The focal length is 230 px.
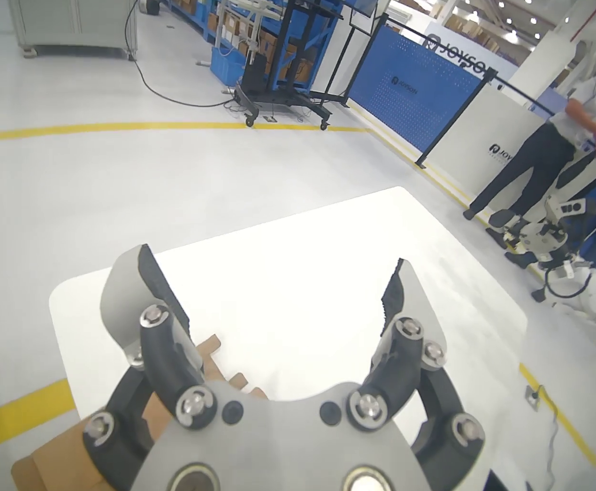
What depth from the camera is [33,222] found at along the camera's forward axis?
83.8 cm

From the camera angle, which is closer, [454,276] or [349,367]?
[349,367]

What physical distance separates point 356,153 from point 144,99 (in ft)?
6.79

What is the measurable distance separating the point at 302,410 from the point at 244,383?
10.53 inches

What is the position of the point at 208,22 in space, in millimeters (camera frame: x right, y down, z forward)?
(-1323, -3360, 3225)

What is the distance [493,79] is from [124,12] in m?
3.60

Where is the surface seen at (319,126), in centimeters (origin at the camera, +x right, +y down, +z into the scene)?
(25.0, -138.5, 268.7)

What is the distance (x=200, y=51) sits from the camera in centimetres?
292.4

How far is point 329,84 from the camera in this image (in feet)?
10.11

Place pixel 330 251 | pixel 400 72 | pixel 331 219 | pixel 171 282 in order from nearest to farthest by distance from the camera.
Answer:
pixel 171 282, pixel 330 251, pixel 331 219, pixel 400 72

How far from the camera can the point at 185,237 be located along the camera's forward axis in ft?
3.58

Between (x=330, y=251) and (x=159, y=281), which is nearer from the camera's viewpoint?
(x=159, y=281)

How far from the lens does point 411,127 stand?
3084mm

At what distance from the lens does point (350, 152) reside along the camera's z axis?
8.302ft

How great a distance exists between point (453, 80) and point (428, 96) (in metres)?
0.30

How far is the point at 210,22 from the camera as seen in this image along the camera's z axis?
3209 mm

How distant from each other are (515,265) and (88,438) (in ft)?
10.89

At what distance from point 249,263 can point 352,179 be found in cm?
197.5

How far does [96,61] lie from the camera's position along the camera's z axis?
6.063ft

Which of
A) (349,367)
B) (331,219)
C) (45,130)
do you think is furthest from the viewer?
(45,130)

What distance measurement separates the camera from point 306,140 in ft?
7.57

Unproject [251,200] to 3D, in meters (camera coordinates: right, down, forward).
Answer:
(-0.298, -0.289, 1.449)

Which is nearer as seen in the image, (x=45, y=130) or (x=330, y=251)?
(x=330, y=251)
